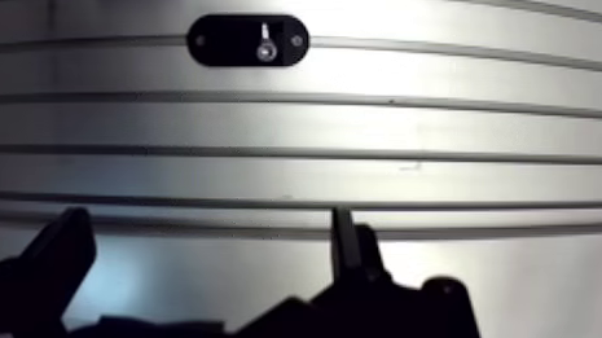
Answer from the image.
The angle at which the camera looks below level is 73°.
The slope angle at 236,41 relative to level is 5°.
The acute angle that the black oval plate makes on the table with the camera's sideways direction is 1°.
